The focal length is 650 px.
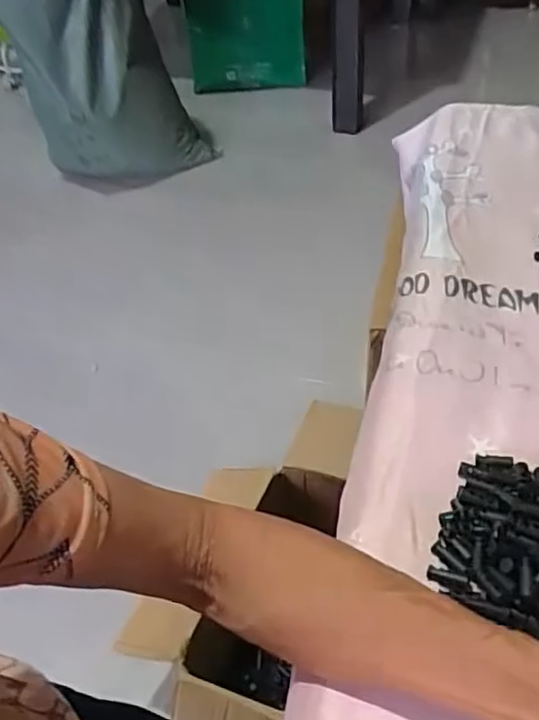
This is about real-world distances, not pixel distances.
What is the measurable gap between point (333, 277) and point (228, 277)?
1.501 feet

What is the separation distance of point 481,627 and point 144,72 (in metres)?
1.527

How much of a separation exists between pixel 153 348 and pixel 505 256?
1.819 metres

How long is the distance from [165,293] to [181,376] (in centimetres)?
29.1

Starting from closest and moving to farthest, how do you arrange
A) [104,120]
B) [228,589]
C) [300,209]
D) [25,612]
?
[228,589] < [25,612] < [104,120] < [300,209]

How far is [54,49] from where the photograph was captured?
1.341 metres

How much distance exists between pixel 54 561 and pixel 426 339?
32.0cm

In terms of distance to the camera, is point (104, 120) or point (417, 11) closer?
point (104, 120)

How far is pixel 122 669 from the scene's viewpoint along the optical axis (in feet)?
2.483

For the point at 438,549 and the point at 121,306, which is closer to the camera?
the point at 438,549

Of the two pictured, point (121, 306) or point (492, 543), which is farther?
point (121, 306)

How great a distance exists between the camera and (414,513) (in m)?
0.404

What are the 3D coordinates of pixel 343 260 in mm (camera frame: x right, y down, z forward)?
(195, -257, 1703)

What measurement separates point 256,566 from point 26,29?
132.9 cm

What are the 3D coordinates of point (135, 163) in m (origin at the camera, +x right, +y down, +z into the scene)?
(-0.321, -0.471, 1.608)

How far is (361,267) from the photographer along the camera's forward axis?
65.55 inches

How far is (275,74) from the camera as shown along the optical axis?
1937 millimetres

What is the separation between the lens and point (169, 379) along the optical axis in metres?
2.308

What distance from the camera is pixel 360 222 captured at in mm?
1723

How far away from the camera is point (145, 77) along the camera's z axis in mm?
1550

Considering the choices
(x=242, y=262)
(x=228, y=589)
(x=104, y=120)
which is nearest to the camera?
(x=228, y=589)

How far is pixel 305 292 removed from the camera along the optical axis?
6.042ft

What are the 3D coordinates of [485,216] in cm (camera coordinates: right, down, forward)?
(21.4, -14.1, 64.2)
